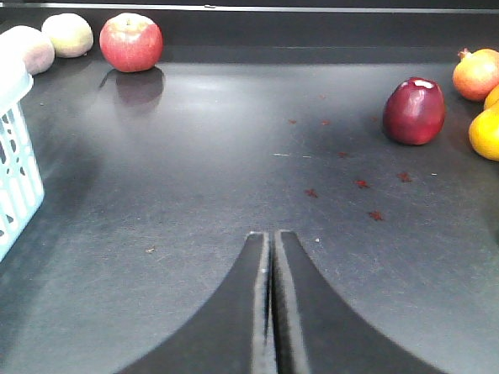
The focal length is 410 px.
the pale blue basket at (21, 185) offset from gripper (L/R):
9 inches to the left
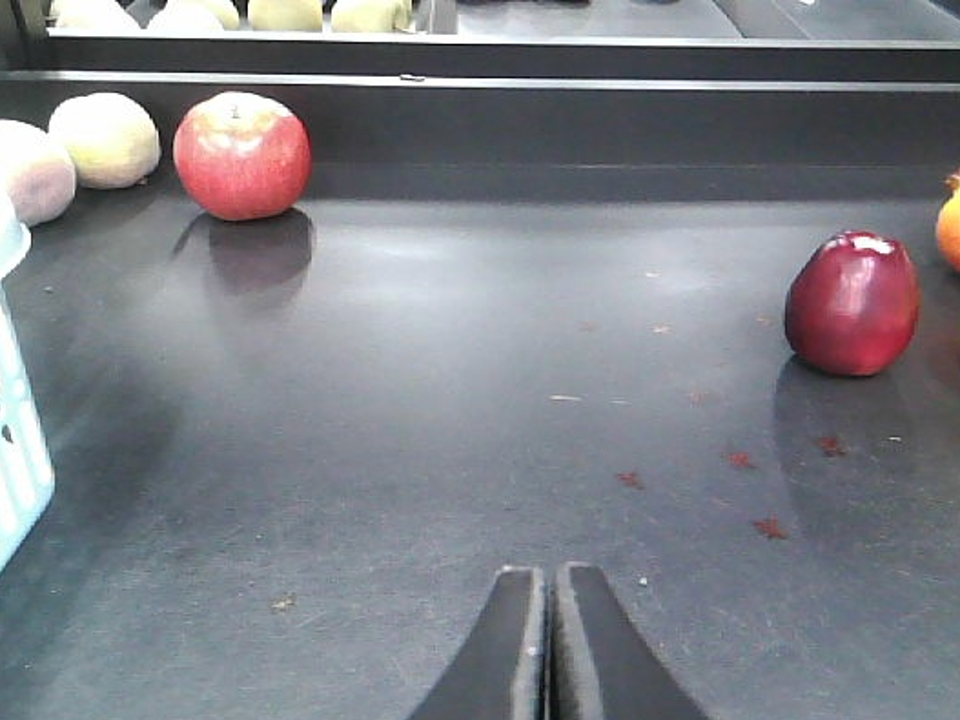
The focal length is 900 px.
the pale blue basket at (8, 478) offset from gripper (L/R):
9 inches to the left
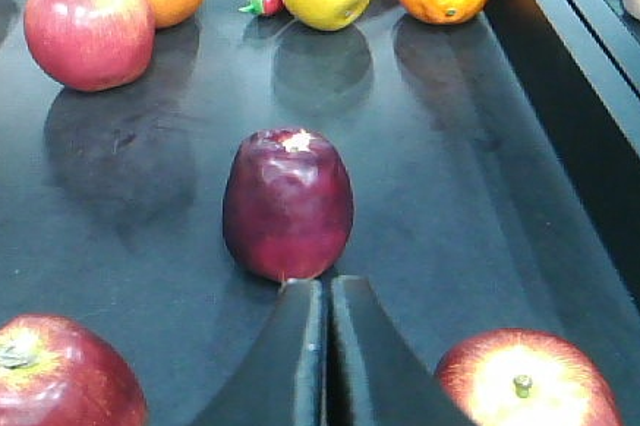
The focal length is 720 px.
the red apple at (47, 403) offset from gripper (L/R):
4 inches to the left
